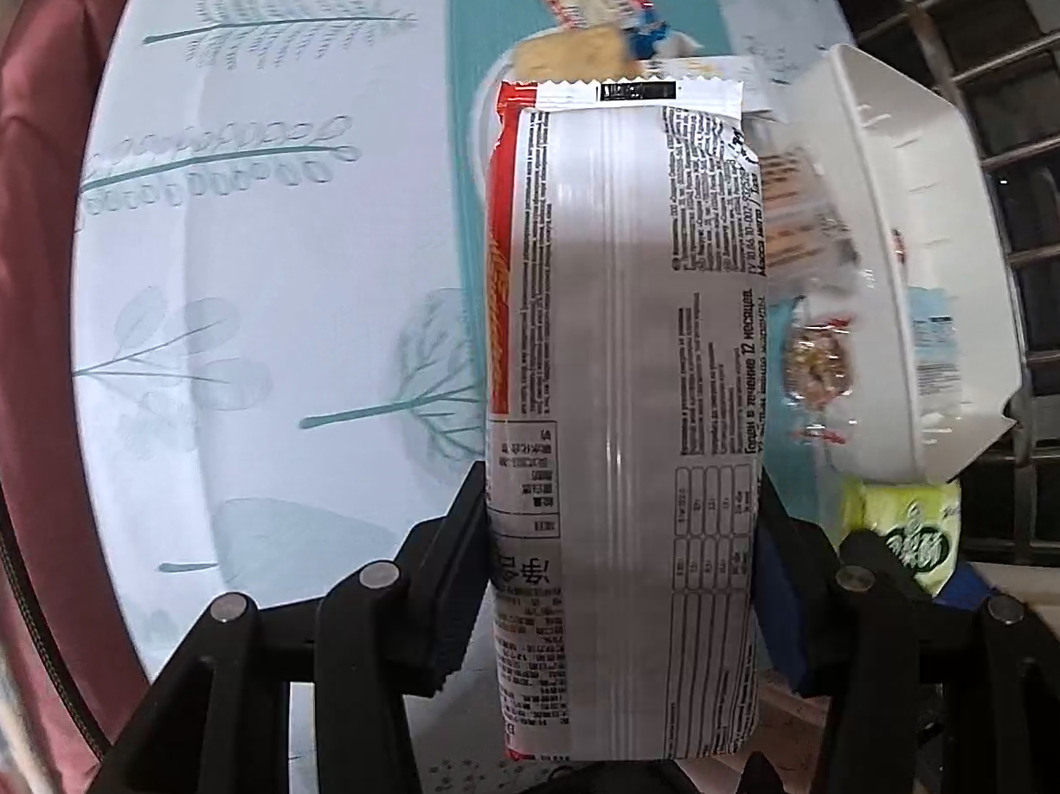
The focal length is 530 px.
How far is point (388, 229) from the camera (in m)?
0.239
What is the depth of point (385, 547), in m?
0.220
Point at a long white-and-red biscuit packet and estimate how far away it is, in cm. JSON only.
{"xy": [623, 361], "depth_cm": 9.9}
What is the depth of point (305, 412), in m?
0.210
